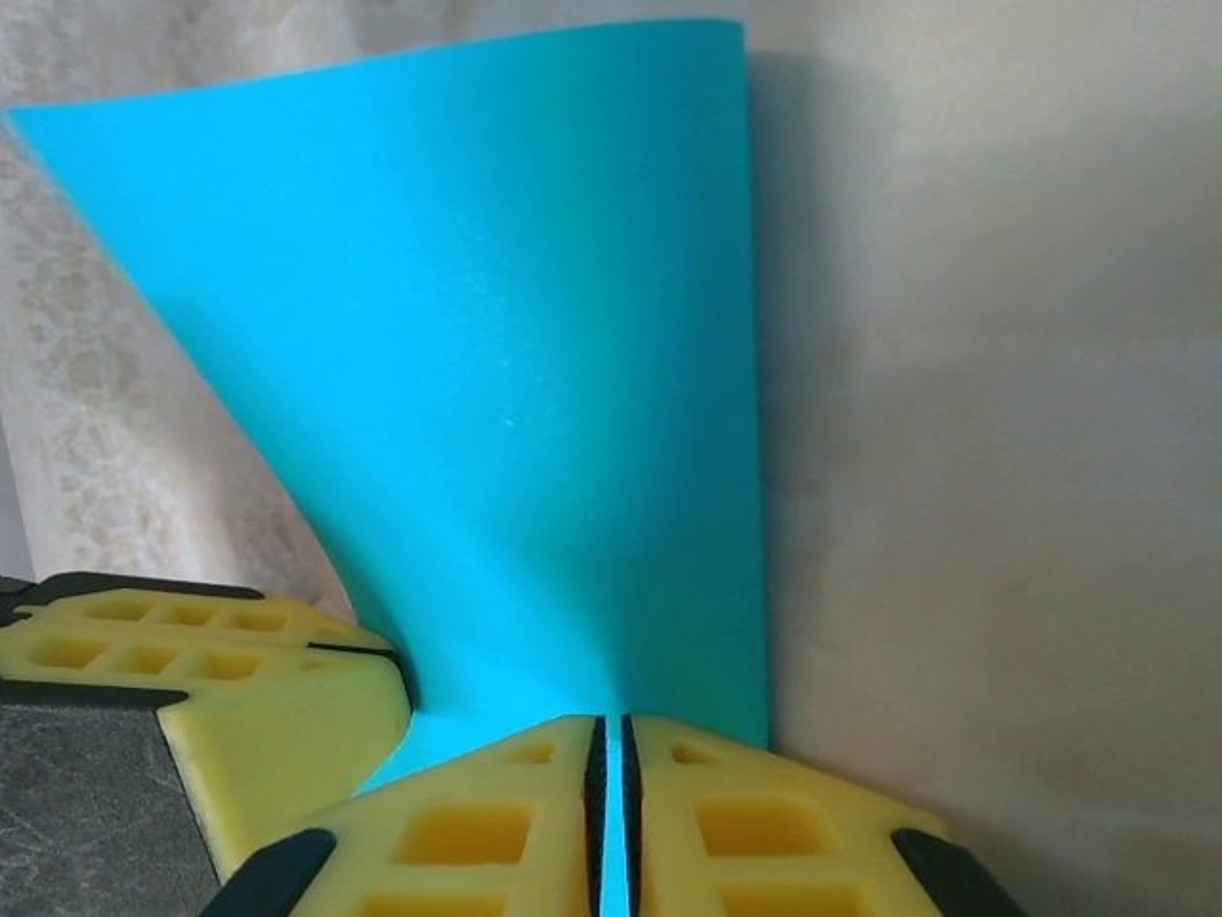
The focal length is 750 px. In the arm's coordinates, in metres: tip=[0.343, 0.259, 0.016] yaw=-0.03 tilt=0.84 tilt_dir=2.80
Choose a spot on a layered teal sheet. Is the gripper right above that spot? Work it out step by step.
Layered teal sheet: pixel (506, 505)
Where the gripper would land: (643, 735)
Gap right in the picture ≈ -0.021 m
Gap up in the picture ≈ 0.027 m
Picture right, in the arm's axes = (cos(yaw), sin(yaw)) = (cos(-0.03), sin(-0.03)) = (1.000, -0.030)
Picture up, in the arm's axes = (-sin(yaw), cos(yaw)) = (0.030, 1.000)
Move = gap right × picture right + gap up × picture up = -0.021 × (1.000, -0.030) + 0.027 × (0.030, 1.000) = (-0.020, 0.028) m
New position = tip + move = (0.343, 0.259) + (-0.020, 0.028) = (0.323, 0.287) m
Length of the move = √((-0.020)² + 0.028²) = 0.034 m
Lined up (within 0.02 m)? 0.034 ≥ 0.02, so no
